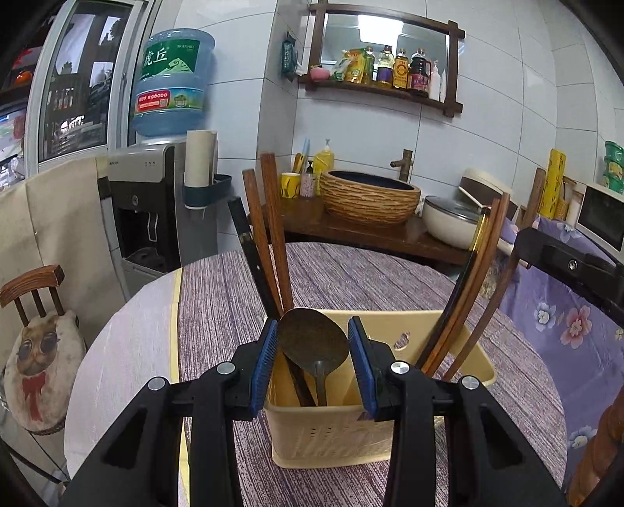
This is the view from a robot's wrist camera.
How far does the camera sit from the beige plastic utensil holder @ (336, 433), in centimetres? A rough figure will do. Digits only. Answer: 11
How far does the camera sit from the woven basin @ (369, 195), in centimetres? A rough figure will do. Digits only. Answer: 70
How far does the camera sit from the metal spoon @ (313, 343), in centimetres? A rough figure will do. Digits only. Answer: 12
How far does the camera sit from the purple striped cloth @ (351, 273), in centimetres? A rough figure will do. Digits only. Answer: 50
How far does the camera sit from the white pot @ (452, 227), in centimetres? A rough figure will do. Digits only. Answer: 66
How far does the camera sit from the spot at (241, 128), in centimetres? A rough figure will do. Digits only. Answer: 71
